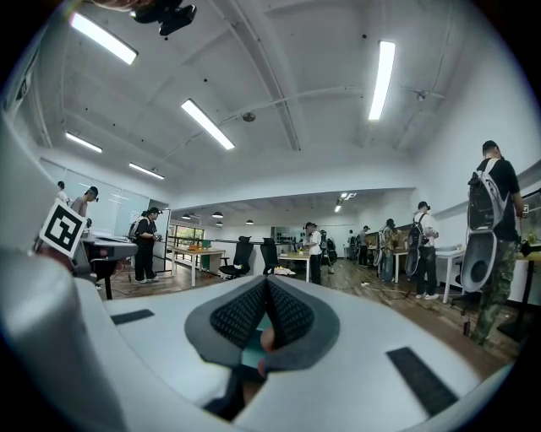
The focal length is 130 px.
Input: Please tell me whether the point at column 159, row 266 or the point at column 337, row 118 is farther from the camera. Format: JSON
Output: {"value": "point at column 159, row 266"}
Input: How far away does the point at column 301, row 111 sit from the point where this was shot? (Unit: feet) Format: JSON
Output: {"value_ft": 6.7}
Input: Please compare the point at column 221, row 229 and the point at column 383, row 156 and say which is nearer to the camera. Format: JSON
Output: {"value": "point at column 383, row 156"}
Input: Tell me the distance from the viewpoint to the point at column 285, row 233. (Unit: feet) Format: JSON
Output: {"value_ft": 18.4}
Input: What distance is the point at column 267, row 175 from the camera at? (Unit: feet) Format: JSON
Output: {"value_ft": 10.8}
